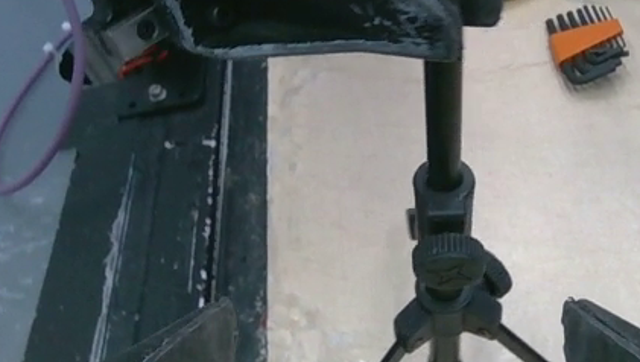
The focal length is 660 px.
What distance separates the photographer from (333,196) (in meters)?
0.44

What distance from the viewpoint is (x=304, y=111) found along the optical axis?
1.633 feet

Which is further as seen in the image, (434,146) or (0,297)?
(0,297)

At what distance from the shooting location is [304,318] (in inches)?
15.57

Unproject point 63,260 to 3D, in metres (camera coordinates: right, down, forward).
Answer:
(-0.168, 0.053, 0.465)

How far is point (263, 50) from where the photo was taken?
179 millimetres

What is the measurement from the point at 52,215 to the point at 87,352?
0.12 m

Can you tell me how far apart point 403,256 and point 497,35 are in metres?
0.20

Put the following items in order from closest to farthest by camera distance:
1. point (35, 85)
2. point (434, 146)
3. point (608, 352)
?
point (608, 352), point (434, 146), point (35, 85)

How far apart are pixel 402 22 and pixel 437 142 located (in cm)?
4.4

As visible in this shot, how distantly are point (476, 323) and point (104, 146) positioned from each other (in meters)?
0.36

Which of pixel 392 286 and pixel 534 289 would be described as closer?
pixel 534 289

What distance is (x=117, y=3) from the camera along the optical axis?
0.610ft

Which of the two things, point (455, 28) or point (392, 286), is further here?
point (392, 286)

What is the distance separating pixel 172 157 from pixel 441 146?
34.8 centimetres

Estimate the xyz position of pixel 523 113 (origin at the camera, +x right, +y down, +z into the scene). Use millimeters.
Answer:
(140, -46, 437)

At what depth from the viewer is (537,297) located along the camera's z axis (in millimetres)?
359

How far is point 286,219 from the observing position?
442mm

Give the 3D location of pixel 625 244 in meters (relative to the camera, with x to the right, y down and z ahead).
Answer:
(0.175, 0.037, 0.360)

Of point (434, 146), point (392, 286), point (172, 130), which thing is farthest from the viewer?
point (172, 130)

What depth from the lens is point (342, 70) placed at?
51.2cm

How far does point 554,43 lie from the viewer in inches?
17.85

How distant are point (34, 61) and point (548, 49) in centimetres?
44.4
